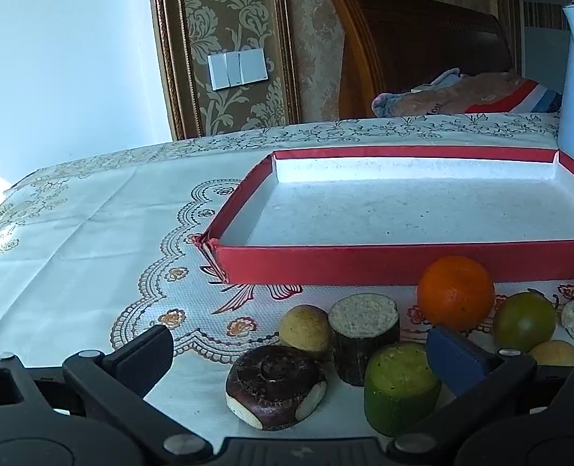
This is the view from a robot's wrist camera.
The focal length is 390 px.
Tell me how far into the scene pixel [271, 432] sits, measured from the camera.
a: 0.157 m
b: 0.098 m
a
What distance is pixel [513, 288] from the camera at?
a: 0.219 m
b: 0.110 m
a
How much greater is the camera distance to pixel [108, 60] than to pixel [27, 249]?
a: 0.405 m
b: 0.191 m
a
What margin of depth does pixel [401, 79] have over pixel [68, 272]?
a: 2.139 m
b: 1.009 m
c: 4.536 m
d: 0.476 m
b
